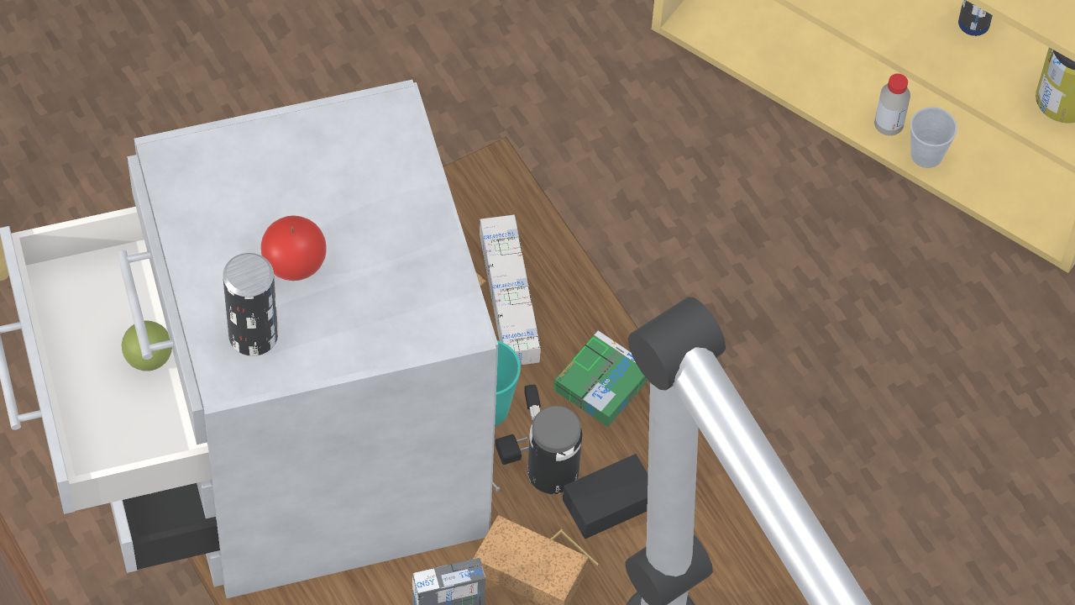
(1) How far back from the lens is the spot at pixel (x=228, y=179)?
Solution: Approx. 3.66 metres.
(2) Looking at this photo, what's the depth of the jar at (x=554, y=449)?
Solution: Approx. 3.89 metres.
(3) Quick one: the spot at pixel (x=676, y=268) or the box at (x=600, y=379), which is farther out from the camera?
Solution: The spot at pixel (x=676, y=268).
(4) The spot at pixel (x=339, y=55) — depth?
Solution: Approx. 5.26 metres.
